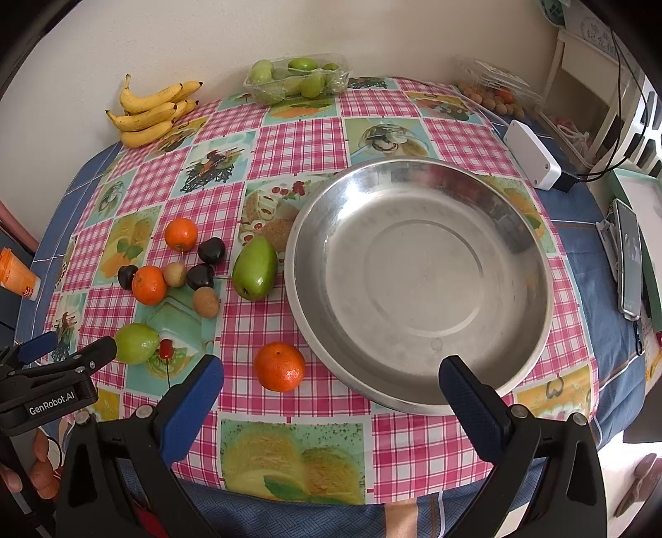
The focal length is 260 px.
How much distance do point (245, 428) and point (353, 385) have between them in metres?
0.096

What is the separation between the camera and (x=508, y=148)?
0.912 feet

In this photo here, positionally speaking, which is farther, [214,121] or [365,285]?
[214,121]

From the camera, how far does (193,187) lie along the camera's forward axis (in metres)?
0.283

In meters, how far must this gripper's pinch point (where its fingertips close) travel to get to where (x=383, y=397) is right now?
0.047

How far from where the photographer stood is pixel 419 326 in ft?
0.629

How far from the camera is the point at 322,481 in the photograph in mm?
144

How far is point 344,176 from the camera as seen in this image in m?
0.219

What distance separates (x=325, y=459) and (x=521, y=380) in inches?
6.02

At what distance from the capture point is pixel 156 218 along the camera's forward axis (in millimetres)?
270

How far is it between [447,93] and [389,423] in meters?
0.542

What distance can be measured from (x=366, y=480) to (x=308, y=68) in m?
0.550

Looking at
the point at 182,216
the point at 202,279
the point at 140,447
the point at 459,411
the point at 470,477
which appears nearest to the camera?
the point at 140,447

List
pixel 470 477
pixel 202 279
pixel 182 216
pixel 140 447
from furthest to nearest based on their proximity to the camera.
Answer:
pixel 182 216
pixel 202 279
pixel 470 477
pixel 140 447

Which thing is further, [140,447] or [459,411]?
[459,411]

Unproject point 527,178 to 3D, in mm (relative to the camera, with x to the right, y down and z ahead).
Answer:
(276, -149, 252)

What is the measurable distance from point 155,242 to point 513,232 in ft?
1.295

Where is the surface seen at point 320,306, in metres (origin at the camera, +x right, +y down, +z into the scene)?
(-0.007, 0.017, 0.194)

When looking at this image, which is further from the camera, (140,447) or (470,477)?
(470,477)

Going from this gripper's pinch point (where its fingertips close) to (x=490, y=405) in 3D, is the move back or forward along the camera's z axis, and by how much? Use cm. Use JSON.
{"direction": "back", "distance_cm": 6.4}

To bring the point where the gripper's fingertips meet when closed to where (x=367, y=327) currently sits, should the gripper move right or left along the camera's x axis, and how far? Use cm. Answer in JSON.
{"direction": "right", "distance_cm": 2.8}

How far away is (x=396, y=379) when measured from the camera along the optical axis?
0.170 metres

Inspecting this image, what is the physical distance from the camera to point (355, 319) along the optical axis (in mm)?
198

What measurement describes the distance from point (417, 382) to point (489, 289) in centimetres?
10.8

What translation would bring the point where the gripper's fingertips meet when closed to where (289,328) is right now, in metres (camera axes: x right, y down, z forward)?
(-0.033, -0.001, 0.069)

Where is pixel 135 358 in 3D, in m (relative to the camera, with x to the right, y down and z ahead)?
(-0.175, 0.066, 0.172)

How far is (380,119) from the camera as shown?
305 millimetres
